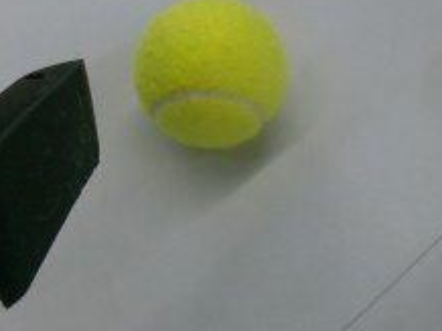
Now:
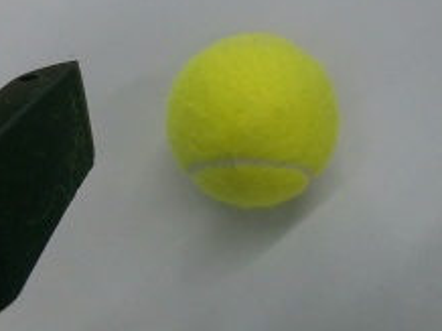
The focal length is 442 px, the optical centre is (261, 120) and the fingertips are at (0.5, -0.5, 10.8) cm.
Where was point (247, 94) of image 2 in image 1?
[198, 34]
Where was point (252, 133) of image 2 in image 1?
[202, 67]
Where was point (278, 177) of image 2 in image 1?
[228, 109]
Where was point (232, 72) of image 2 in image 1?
[186, 18]
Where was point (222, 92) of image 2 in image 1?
[176, 35]
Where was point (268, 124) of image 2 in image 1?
[217, 59]
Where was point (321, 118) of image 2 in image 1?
[266, 58]
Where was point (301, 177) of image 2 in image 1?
[250, 112]
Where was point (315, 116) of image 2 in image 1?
[260, 56]
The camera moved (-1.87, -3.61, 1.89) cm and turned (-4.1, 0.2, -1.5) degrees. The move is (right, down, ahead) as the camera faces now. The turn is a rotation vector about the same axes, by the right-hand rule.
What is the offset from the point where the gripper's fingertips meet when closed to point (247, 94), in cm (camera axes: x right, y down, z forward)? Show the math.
Match in image 1: (198, 34)
Lens distortion: small
Corrected for the turn = (198, 34) rotated by (4.1, -0.2, 1.5) degrees = (198, -1)
Shift in y = -1 - 94 = -95 px
Pixels from centre = -1 - 120 = -121 px
Depth = (focal length · move down - pixels from centre · move ahead) / shift = (442 · (-3.61) - (-121) · 1.89) / (-95) = (-1595.62 - (-228.69)) / (-95) = -1366.93 / (-95) = 14.4 cm
Right of the camera = (x - centre x) · depth / focal length = (247 - 261) · 14.4 / 442 = -0.5 cm
Down from the camera = (y - centre y) · depth / focal length = (94 - 120) · 14.4 / 442 = -0.8 cm
Offset = (right, down, depth) - fingertips = (-0.5, -0.8, 14.4) - (0.5, -0.5, 10.8) = (-1.0, -0.3, 3.6) cm
Between the fingers? no
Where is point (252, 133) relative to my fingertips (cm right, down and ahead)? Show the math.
Match in image 1: (202, 67)
Lens distortion: small
Corrected for the turn = (202, 67) rotated by (4.1, -0.2, 1.5) degrees = (202, 33)
Shift in y = 33 - 133 = -100 px
Pixels from centre = 33 - 120 = -87 px
Depth = (focal length · move down - pixels from centre · move ahead) / shift = (442 · (-3.61) - (-87) · 1.89) / (-100) = (-1595.62 - (-164.43)) / (-100) = -1431.19 / (-100) = 14.3 cm
Right of the camera = (x - centre x) · depth / focal length = (252 - 261) · 14.3 / 442 = -0.3 cm
Down from the camera = (y - centre y) · depth / focal length = (133 - 120) · 14.3 / 442 = 0.4 cm
Offset = (right, down, depth) - fingertips = (-0.3, 0.4, 14.3) - (0.5, -0.5, 10.8) = (-0.8, 0.9, 3.5) cm
Between the fingers? no
